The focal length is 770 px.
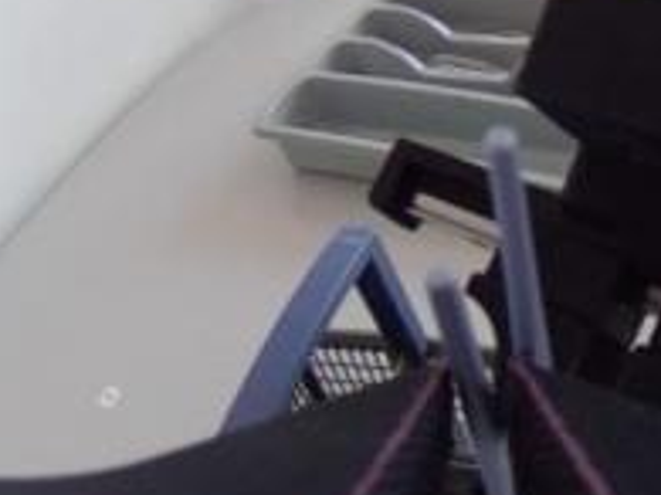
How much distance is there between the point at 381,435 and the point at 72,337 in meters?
0.615

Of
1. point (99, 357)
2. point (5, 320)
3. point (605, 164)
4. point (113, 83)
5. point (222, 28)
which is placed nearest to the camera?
point (605, 164)

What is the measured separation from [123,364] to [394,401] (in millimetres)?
550

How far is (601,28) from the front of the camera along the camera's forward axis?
0.116 meters

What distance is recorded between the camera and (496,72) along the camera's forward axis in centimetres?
70.3

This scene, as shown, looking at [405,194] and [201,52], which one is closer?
[405,194]

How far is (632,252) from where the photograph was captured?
0.488ft

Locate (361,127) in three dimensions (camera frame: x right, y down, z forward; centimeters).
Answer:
(2.8, -11.4, 72.7)

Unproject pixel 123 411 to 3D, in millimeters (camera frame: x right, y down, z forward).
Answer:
(-161, 126, 569)

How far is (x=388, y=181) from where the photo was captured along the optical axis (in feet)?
0.671

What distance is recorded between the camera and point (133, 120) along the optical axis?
881 mm

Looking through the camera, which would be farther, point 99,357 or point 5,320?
point 5,320

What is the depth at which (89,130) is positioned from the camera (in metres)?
0.872

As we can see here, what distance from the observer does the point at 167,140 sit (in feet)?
2.703

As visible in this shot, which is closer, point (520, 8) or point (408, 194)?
point (408, 194)

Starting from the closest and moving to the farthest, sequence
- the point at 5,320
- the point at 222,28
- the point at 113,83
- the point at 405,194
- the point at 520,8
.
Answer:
the point at 405,194, the point at 5,320, the point at 520,8, the point at 113,83, the point at 222,28

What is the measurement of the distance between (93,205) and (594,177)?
0.697 metres

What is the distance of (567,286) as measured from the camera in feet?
0.524

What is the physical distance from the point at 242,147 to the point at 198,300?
202 millimetres

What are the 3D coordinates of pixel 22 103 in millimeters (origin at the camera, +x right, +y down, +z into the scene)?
(-340, -147, 780)

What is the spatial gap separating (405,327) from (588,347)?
0.697ft

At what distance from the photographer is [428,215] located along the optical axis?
0.660 feet

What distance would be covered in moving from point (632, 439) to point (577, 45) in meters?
0.072
